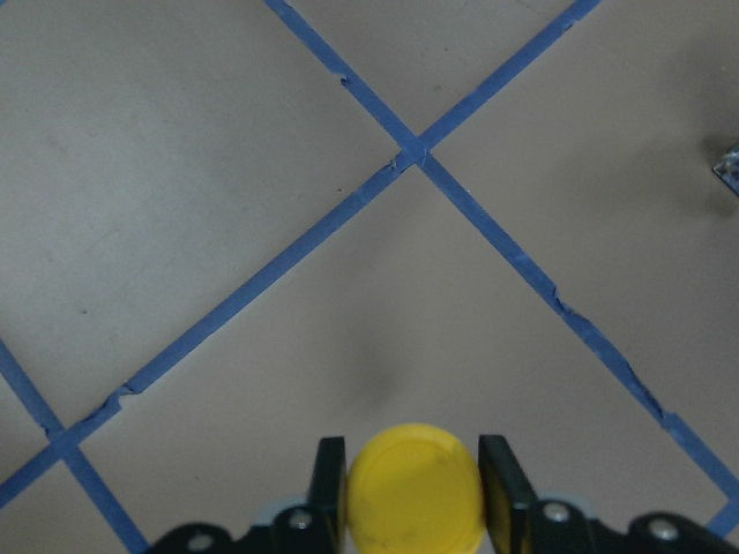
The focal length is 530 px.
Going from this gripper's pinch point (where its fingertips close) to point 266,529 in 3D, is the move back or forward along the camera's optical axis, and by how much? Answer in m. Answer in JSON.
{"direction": "back", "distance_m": 0.048}

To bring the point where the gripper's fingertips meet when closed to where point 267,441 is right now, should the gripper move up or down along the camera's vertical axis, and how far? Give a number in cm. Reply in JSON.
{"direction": "down", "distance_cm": 2.6}

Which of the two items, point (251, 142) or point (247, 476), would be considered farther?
point (251, 142)

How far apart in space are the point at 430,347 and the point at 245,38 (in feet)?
0.68

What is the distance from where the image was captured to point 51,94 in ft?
1.02

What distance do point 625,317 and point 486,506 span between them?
0.539 feet

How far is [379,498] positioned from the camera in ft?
0.47

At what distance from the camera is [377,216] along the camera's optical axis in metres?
0.29

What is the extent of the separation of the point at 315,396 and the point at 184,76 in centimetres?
19.7

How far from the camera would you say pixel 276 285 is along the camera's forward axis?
0.940 feet

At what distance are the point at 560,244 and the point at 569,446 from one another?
0.338ft

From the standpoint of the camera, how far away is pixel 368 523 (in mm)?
141

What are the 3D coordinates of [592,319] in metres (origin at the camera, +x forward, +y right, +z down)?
(0.276, 0.112, 0.024)

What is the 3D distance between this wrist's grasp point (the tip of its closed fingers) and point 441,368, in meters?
0.12

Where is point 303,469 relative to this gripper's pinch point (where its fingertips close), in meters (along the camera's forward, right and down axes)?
(0.111, -0.048, 0.039)

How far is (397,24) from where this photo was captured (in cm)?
30.7

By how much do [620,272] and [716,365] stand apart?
0.07 metres

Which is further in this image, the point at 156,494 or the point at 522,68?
the point at 522,68

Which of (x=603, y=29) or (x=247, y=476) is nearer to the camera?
(x=247, y=476)

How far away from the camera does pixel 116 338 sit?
28.6 centimetres

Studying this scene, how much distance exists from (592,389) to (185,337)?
21.3 cm

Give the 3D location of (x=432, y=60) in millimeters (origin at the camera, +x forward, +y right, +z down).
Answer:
(302, 32, -121)

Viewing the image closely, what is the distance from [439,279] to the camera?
28.3cm

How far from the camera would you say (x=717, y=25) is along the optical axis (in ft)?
0.98

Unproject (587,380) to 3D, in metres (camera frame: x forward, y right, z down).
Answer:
(0.271, 0.107, 0.054)
